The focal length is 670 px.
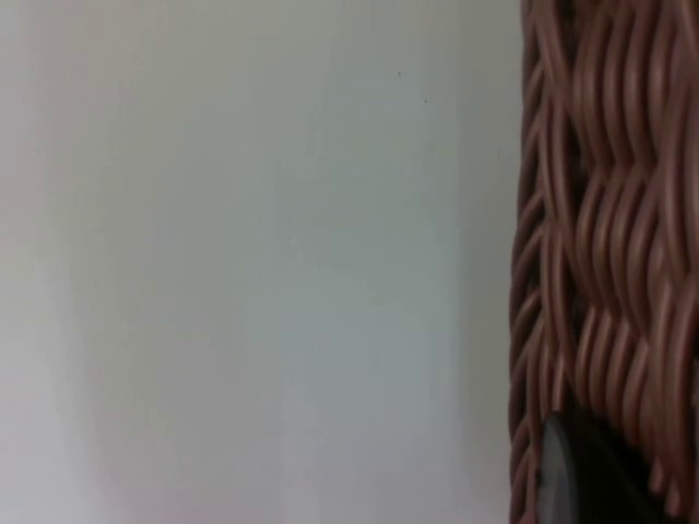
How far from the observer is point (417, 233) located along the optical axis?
0.282 metres

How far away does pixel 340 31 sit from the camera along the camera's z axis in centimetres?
25.4

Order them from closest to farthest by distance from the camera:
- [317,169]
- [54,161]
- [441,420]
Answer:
1. [54,161]
2. [317,169]
3. [441,420]

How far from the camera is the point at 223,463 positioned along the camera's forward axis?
262 mm

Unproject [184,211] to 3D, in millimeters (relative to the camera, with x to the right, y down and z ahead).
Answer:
(-61, -23, 241)

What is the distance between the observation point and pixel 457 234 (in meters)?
0.290

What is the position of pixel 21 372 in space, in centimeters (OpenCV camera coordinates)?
(-11.2, 3.3, 22.7)

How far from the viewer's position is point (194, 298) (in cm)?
24.7

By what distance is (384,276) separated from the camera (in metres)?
0.278

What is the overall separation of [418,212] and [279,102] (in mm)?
74

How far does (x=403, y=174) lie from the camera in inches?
10.80

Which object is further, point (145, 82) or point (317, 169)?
point (317, 169)

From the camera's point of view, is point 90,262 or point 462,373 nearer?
point 90,262

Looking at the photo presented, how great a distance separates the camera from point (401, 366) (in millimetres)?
288

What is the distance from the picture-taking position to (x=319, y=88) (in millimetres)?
254

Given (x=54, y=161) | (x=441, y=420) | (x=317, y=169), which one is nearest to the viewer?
(x=54, y=161)

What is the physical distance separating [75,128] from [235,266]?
0.234 feet

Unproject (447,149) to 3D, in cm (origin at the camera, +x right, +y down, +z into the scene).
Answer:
(3.9, -5.3, 28.1)

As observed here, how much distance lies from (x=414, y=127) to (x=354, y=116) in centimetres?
2.7

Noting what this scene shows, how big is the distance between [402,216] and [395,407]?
3.26 inches

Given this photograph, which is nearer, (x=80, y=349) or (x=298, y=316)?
(x=80, y=349)

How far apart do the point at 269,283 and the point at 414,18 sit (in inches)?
4.70

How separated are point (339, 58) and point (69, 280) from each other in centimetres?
12.6
